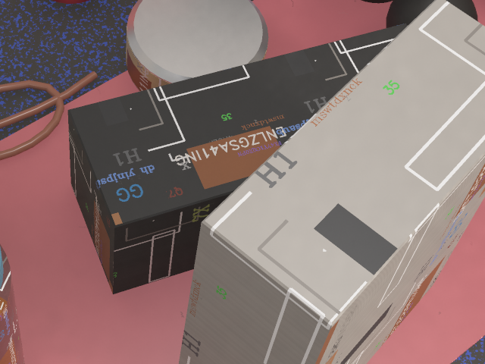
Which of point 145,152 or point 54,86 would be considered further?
point 54,86

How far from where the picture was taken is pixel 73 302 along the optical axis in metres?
0.562

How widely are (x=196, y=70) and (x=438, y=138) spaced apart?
23.4cm

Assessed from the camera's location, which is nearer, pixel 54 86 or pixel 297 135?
pixel 297 135

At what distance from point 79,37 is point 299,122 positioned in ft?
0.599

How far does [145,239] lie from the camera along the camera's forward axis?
52.8cm

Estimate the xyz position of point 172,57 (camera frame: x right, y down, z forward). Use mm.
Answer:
(-41, -72, 614)

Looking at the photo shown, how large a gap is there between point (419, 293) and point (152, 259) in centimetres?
14.1

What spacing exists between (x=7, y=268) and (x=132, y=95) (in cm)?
14.5

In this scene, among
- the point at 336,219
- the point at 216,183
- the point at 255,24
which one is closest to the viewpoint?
the point at 336,219

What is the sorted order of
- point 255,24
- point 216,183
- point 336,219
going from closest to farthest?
point 336,219 < point 216,183 < point 255,24

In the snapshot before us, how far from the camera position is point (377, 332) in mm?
501

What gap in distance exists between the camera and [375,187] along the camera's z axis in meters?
0.390

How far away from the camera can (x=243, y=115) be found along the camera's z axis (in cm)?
54.9

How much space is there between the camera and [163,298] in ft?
1.869

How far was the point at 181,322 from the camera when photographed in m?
0.563

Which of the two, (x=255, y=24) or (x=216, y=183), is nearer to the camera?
(x=216, y=183)

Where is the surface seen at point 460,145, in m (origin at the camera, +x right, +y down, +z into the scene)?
(0.084, -0.014, 0.405)

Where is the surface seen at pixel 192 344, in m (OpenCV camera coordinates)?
(-0.021, 0.070, 0.456)

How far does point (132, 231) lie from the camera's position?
1.695ft

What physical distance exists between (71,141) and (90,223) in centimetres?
4.7

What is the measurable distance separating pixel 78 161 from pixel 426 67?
0.208 metres

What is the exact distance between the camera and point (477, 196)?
18.96 inches
